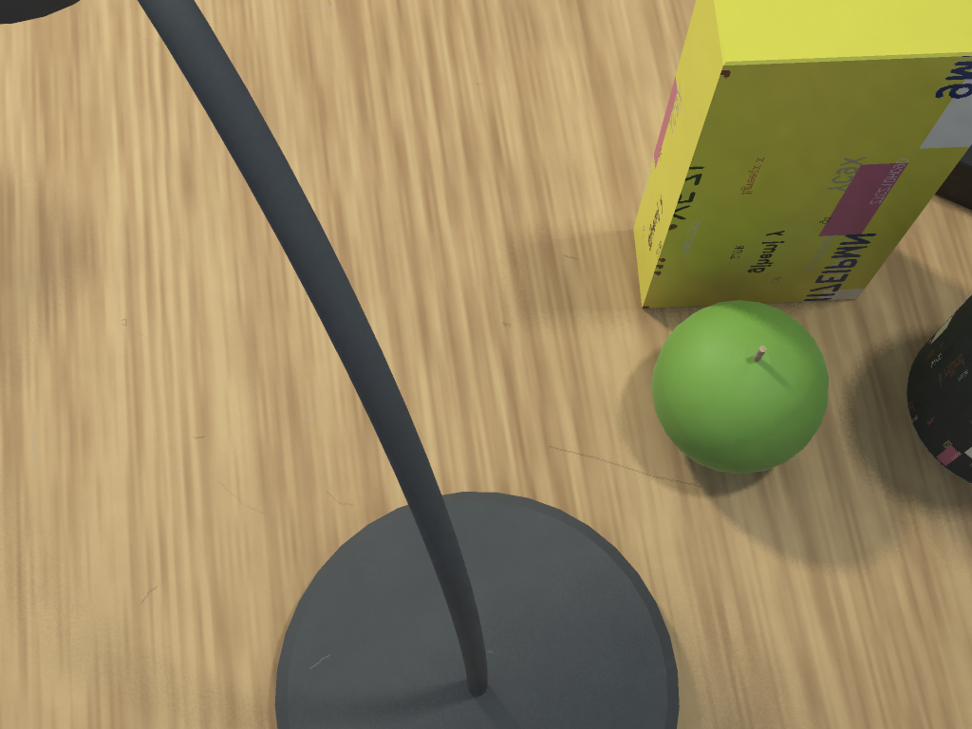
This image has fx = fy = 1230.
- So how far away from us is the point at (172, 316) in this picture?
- About 51.5 cm
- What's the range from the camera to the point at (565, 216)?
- About 53.4 cm
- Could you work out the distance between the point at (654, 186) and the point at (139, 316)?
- About 21.9 cm
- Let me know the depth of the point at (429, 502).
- About 25.4 cm
